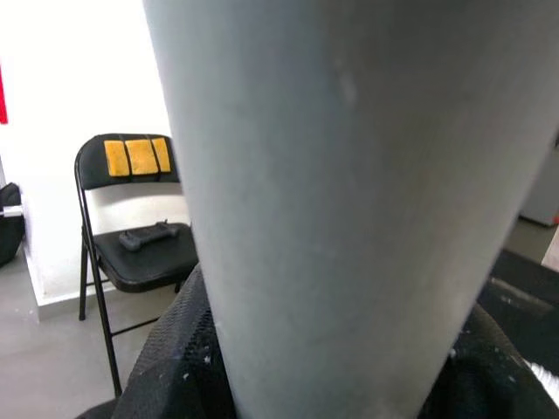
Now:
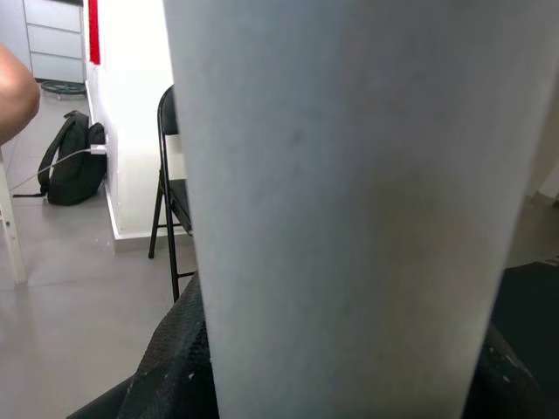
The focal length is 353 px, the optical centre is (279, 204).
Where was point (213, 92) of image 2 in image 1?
out of view
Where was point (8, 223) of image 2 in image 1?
out of view
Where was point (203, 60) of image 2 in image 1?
out of view
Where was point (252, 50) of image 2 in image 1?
out of view
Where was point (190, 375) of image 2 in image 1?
on the gripper
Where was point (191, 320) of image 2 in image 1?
on the gripper
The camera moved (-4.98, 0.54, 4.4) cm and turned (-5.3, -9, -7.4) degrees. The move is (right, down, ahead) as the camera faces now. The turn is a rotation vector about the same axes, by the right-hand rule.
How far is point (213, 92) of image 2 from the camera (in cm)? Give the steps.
Match in image 1: out of view, so can't triangulate
Depth by eye ≈ 5.3 cm
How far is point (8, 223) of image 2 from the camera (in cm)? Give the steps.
Match in image 1: out of view, so can't triangulate
Depth by eye ≈ 108.8 cm
